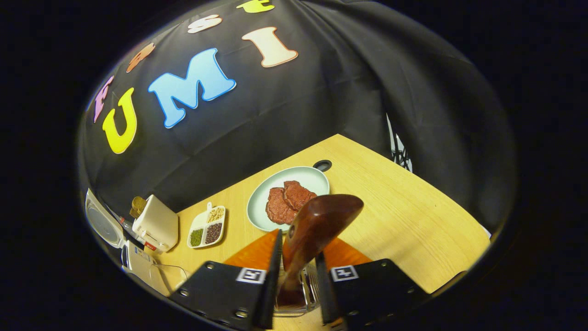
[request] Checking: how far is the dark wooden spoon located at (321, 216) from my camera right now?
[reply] Around 6.3 cm.
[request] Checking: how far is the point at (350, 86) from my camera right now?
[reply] Around 50.9 cm.
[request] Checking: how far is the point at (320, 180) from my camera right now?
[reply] Around 32.1 cm.
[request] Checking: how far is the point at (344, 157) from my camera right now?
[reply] Around 39.5 cm.
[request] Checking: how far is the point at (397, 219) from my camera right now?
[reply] Around 19.5 cm.
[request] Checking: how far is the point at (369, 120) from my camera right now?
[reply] Around 56.7 cm.
